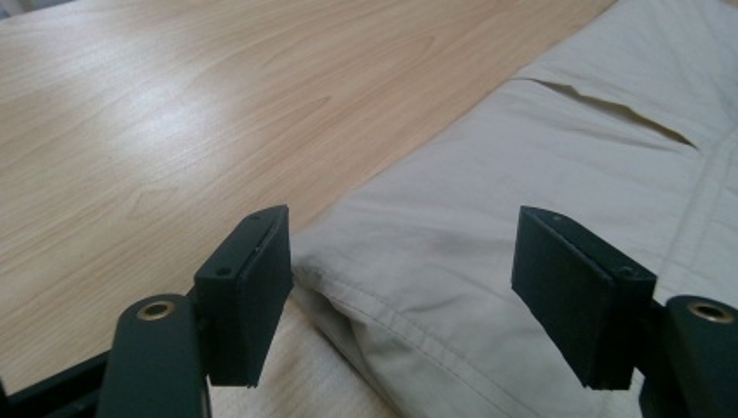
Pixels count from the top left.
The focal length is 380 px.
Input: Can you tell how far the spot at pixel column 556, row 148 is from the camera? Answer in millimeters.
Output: roughly 170 mm
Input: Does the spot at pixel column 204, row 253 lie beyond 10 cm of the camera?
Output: yes
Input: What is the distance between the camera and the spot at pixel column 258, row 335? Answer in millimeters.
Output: roughly 73 mm
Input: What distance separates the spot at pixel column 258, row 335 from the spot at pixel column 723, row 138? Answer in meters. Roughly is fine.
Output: roughly 0.25 m
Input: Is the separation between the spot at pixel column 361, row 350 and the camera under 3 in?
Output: no
